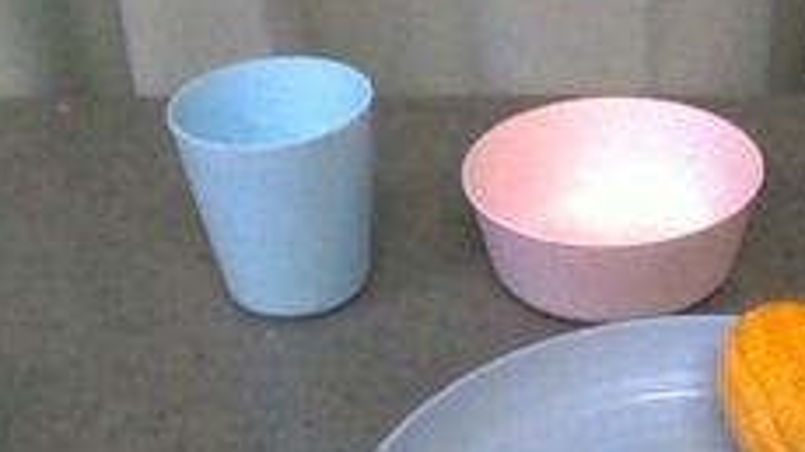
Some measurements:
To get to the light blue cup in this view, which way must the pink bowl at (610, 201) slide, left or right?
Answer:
left
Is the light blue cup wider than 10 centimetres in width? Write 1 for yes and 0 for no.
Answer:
0
